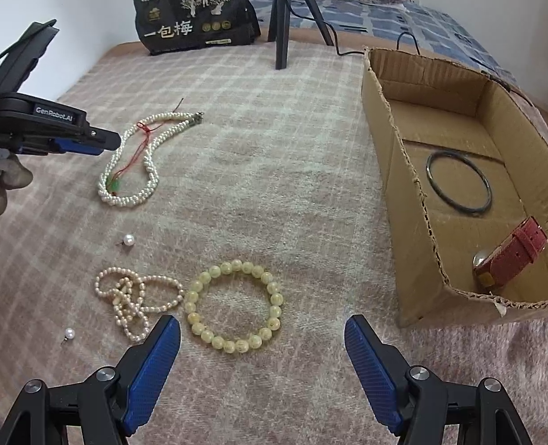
### Estimate the camera's range to point [79, 44].
[A] 25.9 inches
[B] 16.6 inches
[B] 16.6 inches

### What's the distance from my viewpoint to point [153, 291]?
[A] 3.3 inches
[B] 6.7 inches
[B] 6.7 inches

### quick check: point [467, 387] or the cardboard box at [486, 200] closer to cam?
[A] point [467, 387]
[B] the cardboard box at [486, 200]
[A] point [467, 387]

### Taking depth into account, what's the distance between the cardboard box at [486, 200] and the blanket at [268, 129]?
[A] 0.8 inches
[B] 3.9 inches
[C] 8.4 inches
[D] 1.8 inches
[C] 8.4 inches

### For the log: distance between point [362, 281] and the black tripod at [282, 18]?
[A] 67.9 inches
[B] 14.4 inches
[C] 24.2 inches
[D] 40.5 inches
[B] 14.4 inches

### Which is the closer of the two, the black tripod at [282, 18] or the blanket at [268, 129]?
[A] the blanket
[B] the black tripod
[A] the blanket

### Could you work out the distance between point [153, 291] and point [239, 185]?
[A] 0.7 inches
[B] 1.3 inches
[C] 4.0 inches
[D] 2.3 inches
[C] 4.0 inches

### Please verify whether the lens is less than 10 inches from point [138, 300].
[A] No
[B] Yes
[B] Yes

